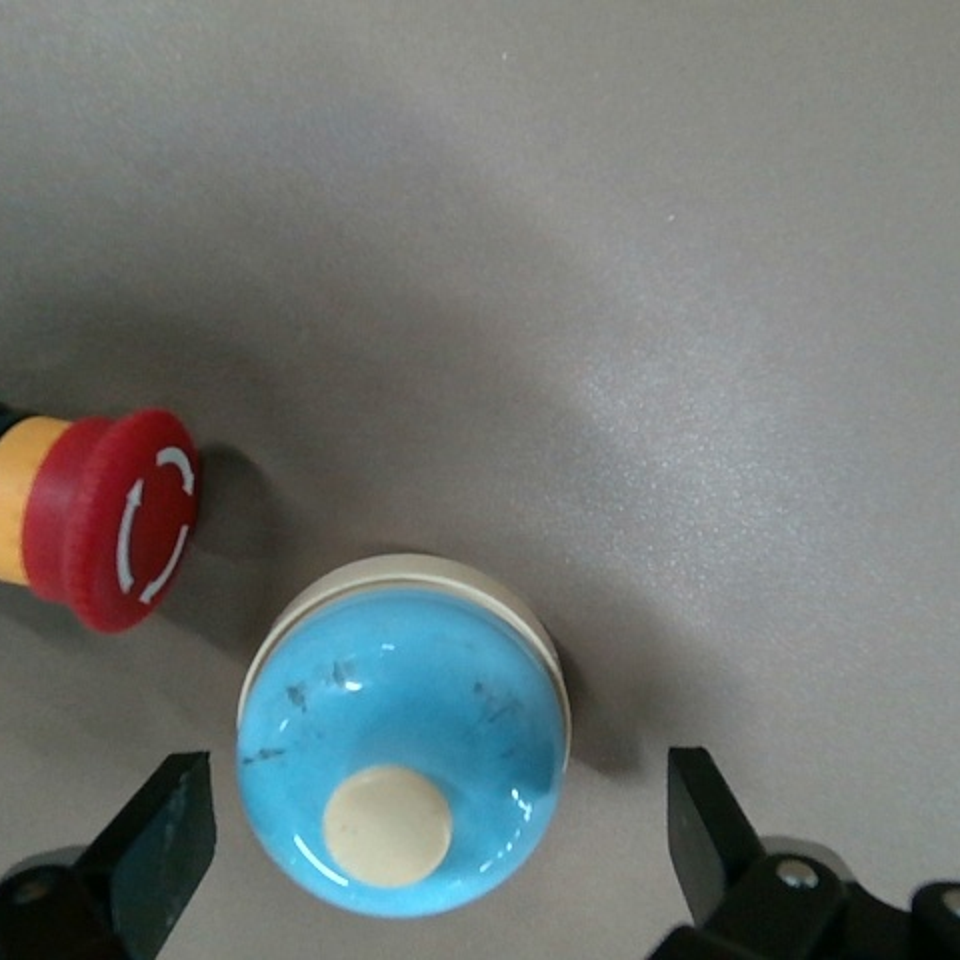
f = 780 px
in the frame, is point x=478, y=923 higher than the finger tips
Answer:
no
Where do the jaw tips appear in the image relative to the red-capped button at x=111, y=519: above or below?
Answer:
below
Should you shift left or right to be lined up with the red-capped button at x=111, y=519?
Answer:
left
